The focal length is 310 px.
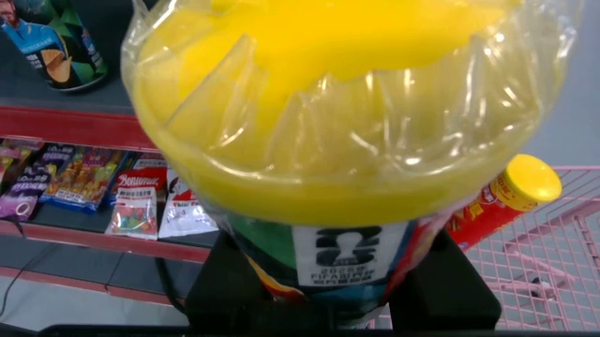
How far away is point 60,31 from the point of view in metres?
0.297

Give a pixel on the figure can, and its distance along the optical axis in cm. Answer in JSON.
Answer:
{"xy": [52, 42], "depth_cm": 29.8}

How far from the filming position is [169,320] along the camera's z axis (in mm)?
1027

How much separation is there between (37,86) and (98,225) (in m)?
0.447

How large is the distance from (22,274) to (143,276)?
45.7 cm

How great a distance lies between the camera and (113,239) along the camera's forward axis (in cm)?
70.2

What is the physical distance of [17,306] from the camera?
1086 mm

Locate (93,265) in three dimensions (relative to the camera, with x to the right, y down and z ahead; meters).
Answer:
(-0.717, 0.339, 1.079)

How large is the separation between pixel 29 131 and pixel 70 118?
0.067 m

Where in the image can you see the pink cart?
(553, 280)

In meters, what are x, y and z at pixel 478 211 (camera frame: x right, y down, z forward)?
(0.257, 0.060, 0.437)

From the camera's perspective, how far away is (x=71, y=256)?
3.602ft

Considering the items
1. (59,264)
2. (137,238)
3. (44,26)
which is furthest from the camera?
(59,264)

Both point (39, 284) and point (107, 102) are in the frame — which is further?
point (39, 284)

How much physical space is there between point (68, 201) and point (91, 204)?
0.057m

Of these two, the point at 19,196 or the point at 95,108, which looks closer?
the point at 95,108

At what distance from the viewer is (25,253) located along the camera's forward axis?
1.118 meters

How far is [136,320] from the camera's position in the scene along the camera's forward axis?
40.80 inches

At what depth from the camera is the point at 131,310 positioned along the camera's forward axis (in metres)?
1.044
